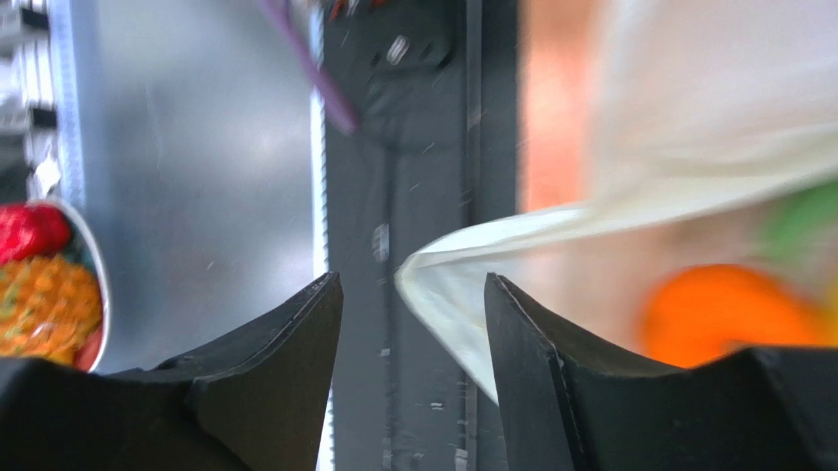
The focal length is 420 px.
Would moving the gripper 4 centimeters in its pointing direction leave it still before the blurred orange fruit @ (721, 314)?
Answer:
No.
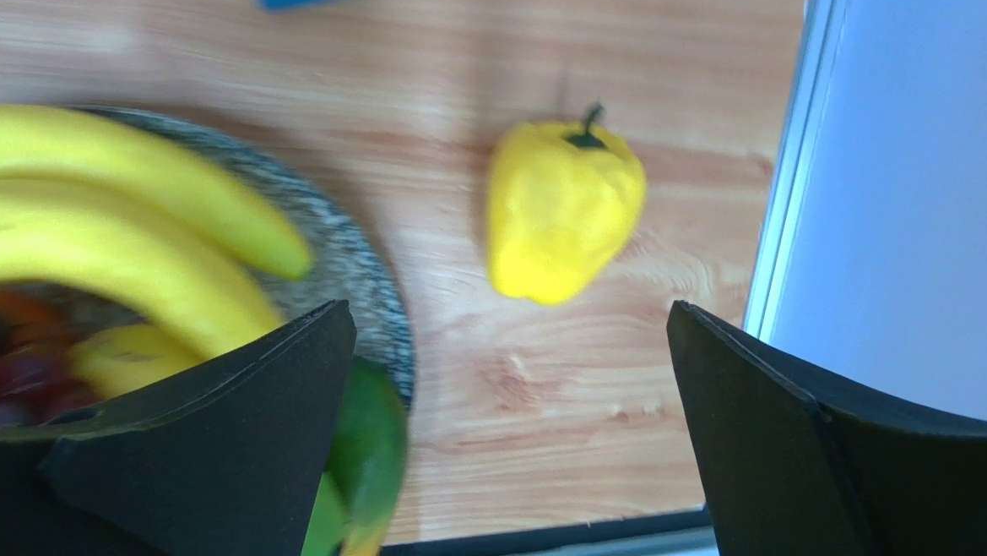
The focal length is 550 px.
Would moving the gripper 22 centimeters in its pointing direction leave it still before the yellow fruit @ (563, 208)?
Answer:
No.
